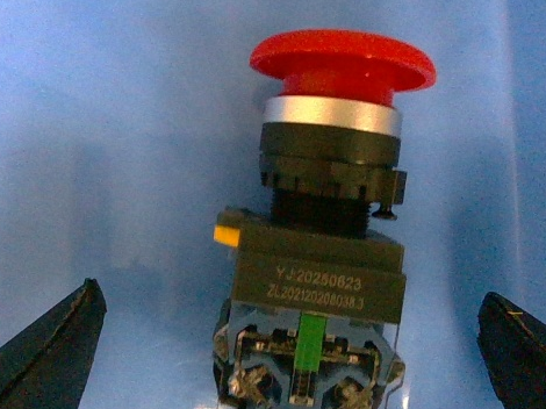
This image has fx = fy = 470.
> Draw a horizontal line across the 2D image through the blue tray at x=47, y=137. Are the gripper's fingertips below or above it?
below
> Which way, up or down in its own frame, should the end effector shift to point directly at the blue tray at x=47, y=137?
up
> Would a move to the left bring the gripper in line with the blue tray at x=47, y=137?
yes
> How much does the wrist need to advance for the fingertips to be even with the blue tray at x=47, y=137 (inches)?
1.4in
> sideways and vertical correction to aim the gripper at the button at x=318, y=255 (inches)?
0.2in to the right and 0.6in up
